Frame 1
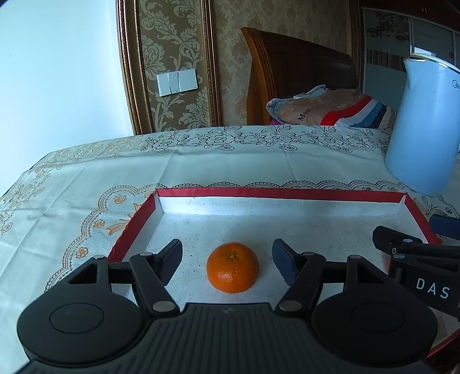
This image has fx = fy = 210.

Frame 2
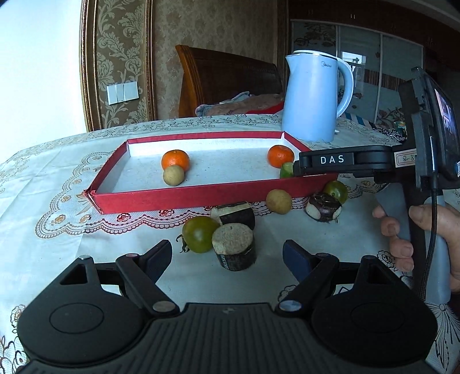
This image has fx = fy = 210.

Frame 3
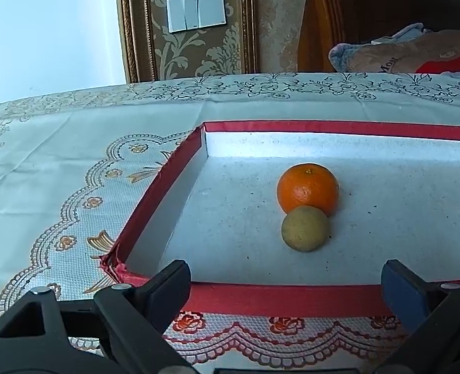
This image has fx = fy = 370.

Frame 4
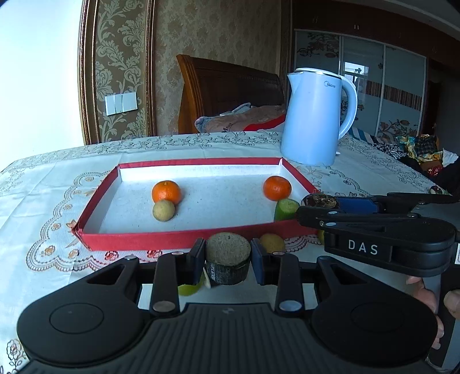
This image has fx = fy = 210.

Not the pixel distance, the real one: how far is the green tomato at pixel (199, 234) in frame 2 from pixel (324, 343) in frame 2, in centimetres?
Around 14.9 cm
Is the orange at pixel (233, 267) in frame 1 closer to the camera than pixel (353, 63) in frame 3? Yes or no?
Yes
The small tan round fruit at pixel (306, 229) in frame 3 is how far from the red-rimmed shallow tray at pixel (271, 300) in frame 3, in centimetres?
Around 5.8 cm
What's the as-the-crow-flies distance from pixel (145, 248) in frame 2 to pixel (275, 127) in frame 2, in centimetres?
Around 51.2 cm
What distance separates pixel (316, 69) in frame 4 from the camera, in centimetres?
Around 40.6 cm
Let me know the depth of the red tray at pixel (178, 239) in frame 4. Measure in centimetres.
Around 22.3 cm
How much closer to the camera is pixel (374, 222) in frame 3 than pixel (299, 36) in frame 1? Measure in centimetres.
97.3 cm
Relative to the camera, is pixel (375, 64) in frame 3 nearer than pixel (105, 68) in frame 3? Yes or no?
No
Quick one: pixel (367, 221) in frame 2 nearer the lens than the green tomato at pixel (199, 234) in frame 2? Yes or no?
No
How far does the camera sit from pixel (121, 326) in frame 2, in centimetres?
Around 4.7 cm
